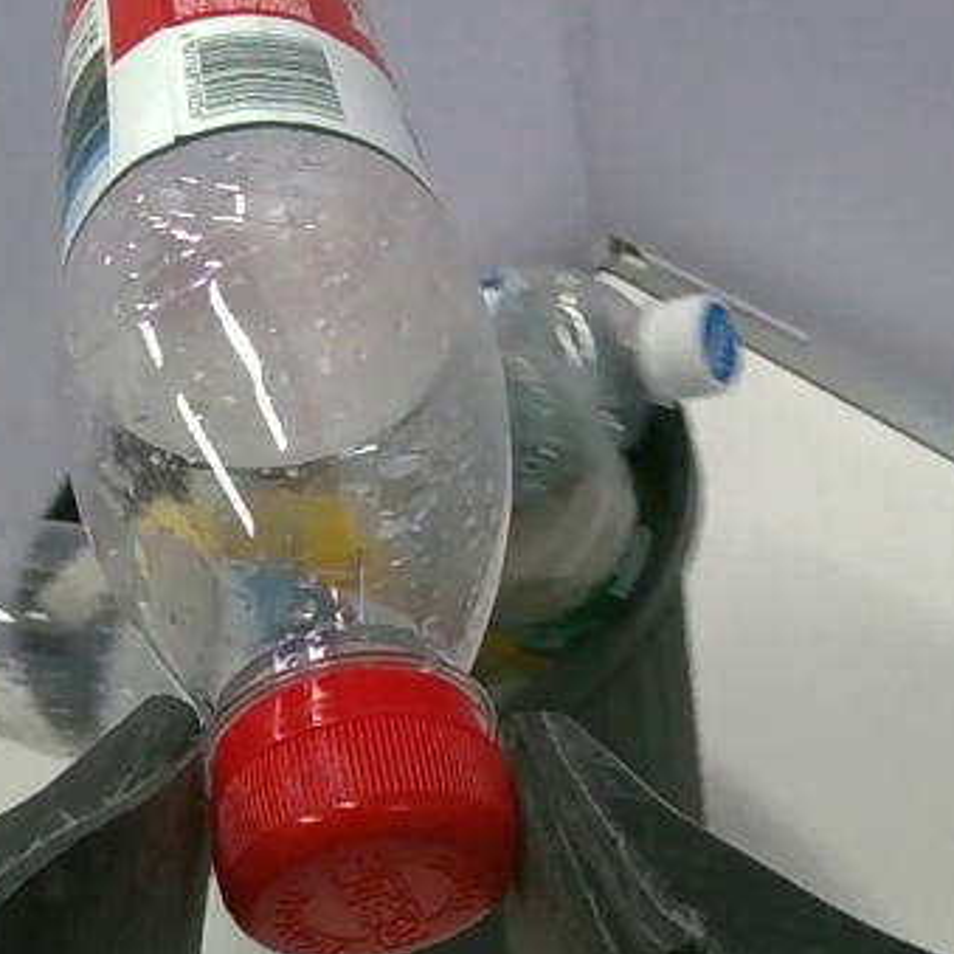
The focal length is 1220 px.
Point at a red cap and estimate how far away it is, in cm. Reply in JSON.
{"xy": [367, 811], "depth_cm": 10.9}
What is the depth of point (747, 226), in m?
0.792
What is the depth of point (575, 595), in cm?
32.7
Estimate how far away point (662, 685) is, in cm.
39.0
